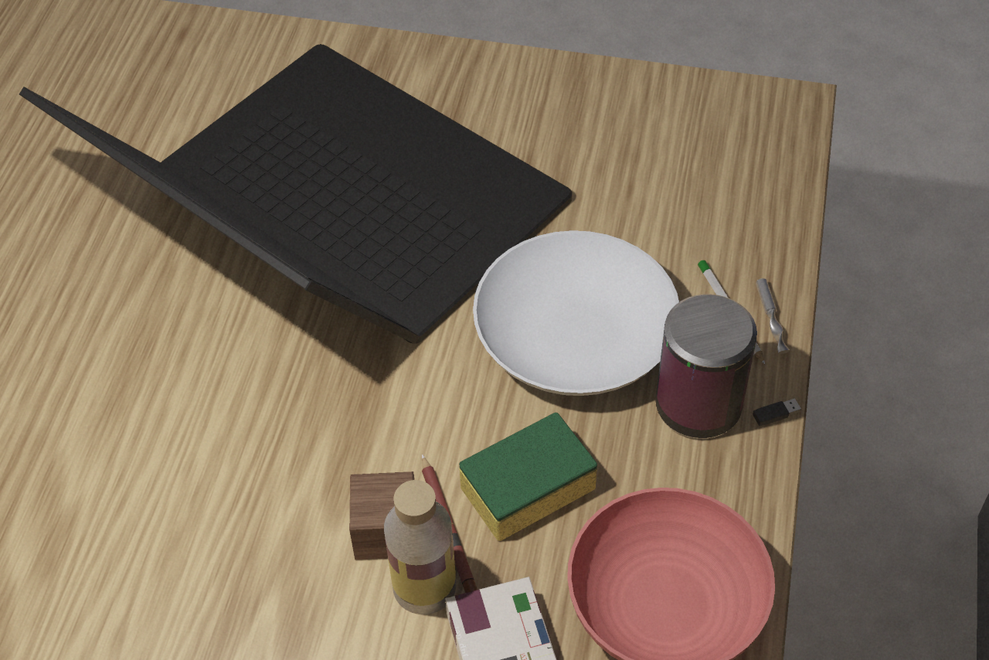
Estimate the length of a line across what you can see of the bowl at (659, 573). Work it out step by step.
Actual size ≈ 15.6 cm
Edges: (568, 573), (773, 573)
Apparent size = 773 - 568 = 205 px
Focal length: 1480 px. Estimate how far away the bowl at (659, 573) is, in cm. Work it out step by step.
Distance from the camera = focal length × actual size / apparent size = 1480 × 15.6 / 205 = 112.6 cm
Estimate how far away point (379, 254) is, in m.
1.366
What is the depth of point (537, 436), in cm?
121.1
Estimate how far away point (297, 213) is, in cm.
140.0
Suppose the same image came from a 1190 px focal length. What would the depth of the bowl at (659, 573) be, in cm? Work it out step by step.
Distance from the camera = focal length × actual size / apparent size = 1190 × 15.6 / 205 = 90.6 cm
